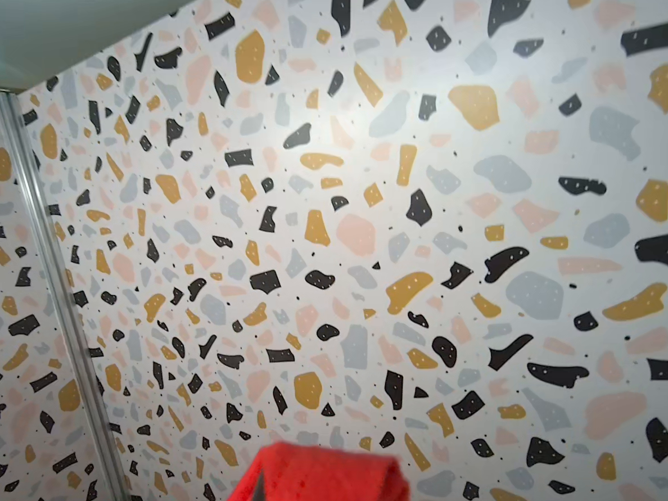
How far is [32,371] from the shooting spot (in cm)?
73.0

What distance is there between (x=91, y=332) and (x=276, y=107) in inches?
25.57

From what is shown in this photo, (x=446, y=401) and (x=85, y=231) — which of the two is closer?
(x=446, y=401)

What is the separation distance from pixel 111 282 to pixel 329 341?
49.2cm

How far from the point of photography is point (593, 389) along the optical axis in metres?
0.48

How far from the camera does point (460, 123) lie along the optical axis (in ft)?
1.58

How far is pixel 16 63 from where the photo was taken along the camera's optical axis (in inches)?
23.90

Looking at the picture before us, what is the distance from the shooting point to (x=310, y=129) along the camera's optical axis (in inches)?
21.59

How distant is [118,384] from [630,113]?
3.179 feet

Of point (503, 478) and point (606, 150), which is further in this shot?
point (503, 478)

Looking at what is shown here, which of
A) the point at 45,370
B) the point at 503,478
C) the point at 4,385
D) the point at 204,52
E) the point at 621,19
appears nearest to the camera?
the point at 621,19

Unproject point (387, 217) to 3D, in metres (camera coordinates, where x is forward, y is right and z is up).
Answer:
(0.532, 0.068, 0.041)

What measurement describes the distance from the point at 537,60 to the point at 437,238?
0.677ft

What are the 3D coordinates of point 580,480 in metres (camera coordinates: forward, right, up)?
(0.505, 0.301, -0.268)

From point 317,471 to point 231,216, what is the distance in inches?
22.79

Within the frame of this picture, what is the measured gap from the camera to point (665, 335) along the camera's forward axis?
1.471 feet

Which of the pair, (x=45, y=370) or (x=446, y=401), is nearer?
(x=446, y=401)

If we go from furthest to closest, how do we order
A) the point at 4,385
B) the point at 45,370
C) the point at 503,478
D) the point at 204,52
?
the point at 45,370, the point at 4,385, the point at 204,52, the point at 503,478

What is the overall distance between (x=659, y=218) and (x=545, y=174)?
0.11m

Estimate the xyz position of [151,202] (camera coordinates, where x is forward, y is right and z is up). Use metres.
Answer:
(0.670, -0.342, 0.083)

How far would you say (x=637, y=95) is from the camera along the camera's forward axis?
1.384 feet

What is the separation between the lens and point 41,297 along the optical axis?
761mm

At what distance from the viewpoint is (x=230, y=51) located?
1.861 feet
